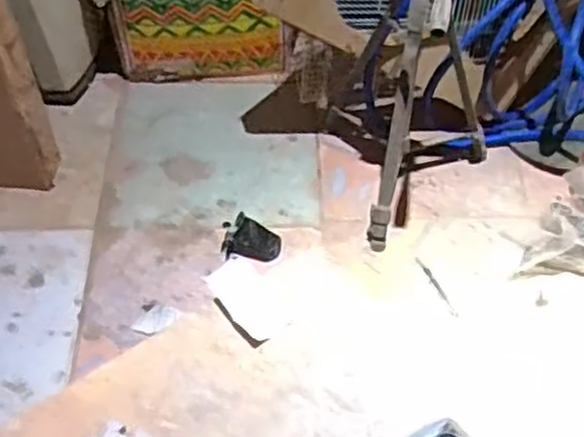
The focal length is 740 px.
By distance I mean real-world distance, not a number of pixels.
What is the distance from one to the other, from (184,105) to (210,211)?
0.275 meters

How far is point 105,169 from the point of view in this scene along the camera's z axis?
1380 millimetres

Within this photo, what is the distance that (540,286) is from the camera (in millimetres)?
1265

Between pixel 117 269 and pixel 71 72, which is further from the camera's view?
pixel 71 72

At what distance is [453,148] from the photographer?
1.415m

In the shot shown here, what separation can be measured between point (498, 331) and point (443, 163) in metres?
0.388

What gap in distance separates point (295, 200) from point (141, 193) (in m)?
0.278

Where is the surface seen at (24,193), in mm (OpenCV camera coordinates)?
(-465, -42, 1335)

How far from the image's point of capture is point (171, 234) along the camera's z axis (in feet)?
4.395

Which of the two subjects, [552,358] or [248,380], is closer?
[248,380]

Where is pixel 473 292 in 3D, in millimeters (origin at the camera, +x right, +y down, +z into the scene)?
(315, 129, 1252)

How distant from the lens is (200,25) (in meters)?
1.450

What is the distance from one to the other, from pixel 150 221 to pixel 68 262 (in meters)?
0.158

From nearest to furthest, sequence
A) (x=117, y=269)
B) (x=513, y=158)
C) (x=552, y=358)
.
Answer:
1. (x=552, y=358)
2. (x=117, y=269)
3. (x=513, y=158)

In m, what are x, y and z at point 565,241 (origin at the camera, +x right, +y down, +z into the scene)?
(0.458, 0.038, 1.201)

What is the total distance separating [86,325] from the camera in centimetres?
121.5

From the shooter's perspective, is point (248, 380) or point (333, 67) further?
point (333, 67)

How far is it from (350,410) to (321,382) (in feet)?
0.132

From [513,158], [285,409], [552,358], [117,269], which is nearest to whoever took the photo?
[285,409]

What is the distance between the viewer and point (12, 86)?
1219mm

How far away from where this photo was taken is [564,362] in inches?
44.47

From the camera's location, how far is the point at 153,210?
1353 mm

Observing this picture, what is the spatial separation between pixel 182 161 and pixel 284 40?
35.5cm
